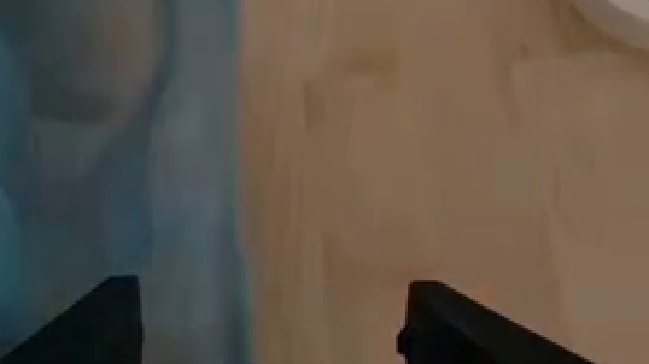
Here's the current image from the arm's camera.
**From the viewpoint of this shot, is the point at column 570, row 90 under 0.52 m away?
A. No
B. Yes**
B

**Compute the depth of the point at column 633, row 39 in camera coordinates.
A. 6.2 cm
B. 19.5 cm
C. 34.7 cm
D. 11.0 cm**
C

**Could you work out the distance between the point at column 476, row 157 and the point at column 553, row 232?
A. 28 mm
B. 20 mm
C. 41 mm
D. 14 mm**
C

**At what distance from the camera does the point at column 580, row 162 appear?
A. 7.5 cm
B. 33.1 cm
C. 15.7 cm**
B

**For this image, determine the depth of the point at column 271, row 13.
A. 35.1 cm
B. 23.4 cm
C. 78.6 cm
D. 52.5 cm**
A

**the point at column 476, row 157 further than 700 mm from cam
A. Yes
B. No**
B

